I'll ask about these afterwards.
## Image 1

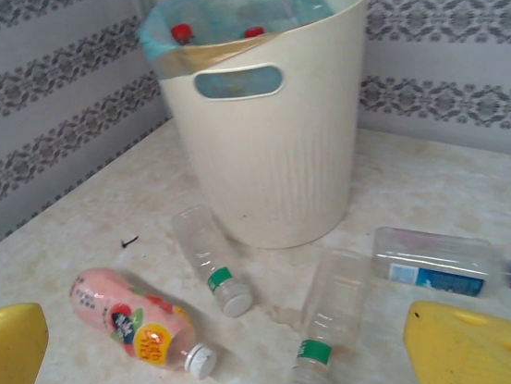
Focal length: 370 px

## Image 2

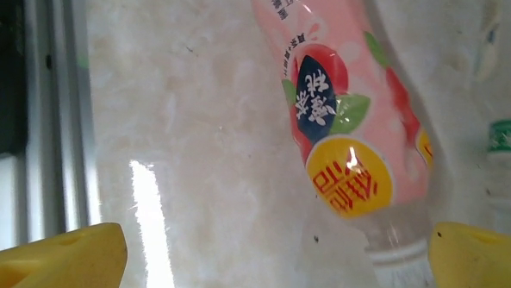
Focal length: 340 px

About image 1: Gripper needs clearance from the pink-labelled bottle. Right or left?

right

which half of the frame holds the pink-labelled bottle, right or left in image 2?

right

